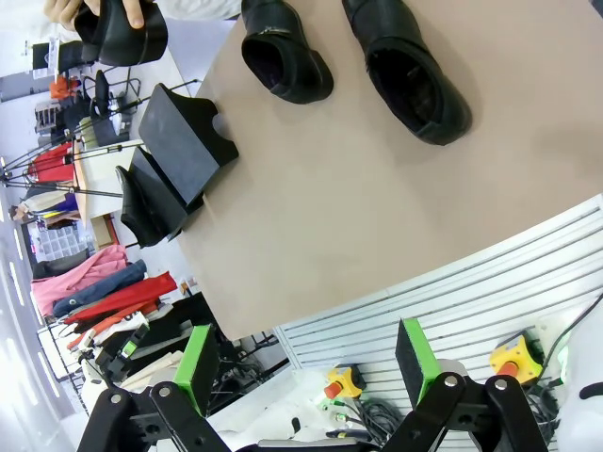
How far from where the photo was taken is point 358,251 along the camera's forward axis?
0.568 metres

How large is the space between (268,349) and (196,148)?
2424mm

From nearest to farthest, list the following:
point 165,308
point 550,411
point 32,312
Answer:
point 550,411 → point 165,308 → point 32,312

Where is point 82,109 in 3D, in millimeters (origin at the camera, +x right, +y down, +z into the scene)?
(-3417, -1951, 4386)

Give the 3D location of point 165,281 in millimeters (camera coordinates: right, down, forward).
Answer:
(-865, 310, 2085)

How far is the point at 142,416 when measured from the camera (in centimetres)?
8.6

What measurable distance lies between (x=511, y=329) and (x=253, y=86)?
2.205ft

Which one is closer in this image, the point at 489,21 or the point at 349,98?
the point at 489,21

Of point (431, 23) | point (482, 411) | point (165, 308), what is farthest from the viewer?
point (165, 308)

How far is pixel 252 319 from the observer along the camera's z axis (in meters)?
0.910

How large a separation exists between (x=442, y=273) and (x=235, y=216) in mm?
487

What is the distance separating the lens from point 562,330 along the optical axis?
0.442 metres

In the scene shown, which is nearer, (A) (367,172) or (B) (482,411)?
(B) (482,411)

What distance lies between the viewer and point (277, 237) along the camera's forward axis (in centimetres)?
71.6

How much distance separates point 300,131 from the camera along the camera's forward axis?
0.578 metres

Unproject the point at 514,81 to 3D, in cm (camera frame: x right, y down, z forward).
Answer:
(24.8, -17.4, 30.9)

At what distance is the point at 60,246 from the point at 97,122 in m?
2.875

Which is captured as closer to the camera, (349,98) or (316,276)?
(349,98)

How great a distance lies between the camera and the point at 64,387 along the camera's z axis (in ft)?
14.049

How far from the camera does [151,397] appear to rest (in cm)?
9.1

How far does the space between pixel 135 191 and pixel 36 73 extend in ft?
21.719

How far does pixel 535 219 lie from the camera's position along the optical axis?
343 mm

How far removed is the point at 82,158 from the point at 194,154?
10.218 ft
